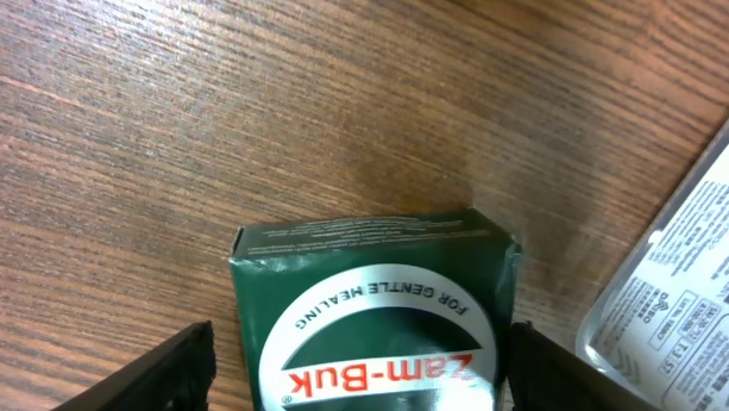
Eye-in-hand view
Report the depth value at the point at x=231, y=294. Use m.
It's 0.114m away.

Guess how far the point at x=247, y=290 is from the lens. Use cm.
I'd estimate 8.0cm.

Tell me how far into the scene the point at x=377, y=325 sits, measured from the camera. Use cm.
I'd estimate 8.3cm.

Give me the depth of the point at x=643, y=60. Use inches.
Somewhere near 4.3in.

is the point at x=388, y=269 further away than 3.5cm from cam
yes

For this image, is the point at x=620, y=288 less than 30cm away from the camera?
yes

